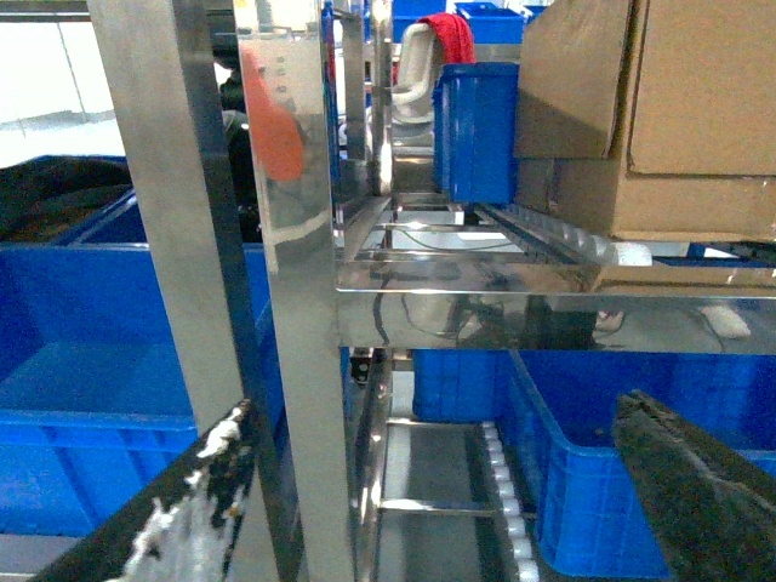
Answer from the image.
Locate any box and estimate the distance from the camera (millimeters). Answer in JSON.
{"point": [679, 108], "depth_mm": 307}
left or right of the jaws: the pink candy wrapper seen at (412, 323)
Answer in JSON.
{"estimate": null}
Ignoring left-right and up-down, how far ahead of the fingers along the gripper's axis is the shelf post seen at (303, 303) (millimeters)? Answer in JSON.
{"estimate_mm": 153}
